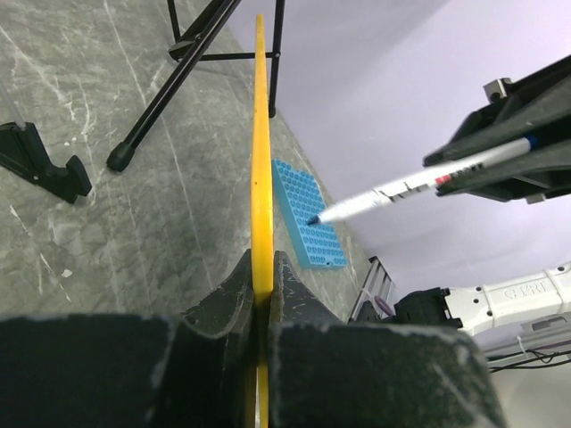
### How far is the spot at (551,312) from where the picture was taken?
I'd estimate 43.7 centimetres.

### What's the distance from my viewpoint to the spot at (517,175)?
The spot at (517,175) sits about 16.2 centimetres away.

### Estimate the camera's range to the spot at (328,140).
78.5 centimetres or so.

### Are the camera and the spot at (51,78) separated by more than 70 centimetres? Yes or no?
no

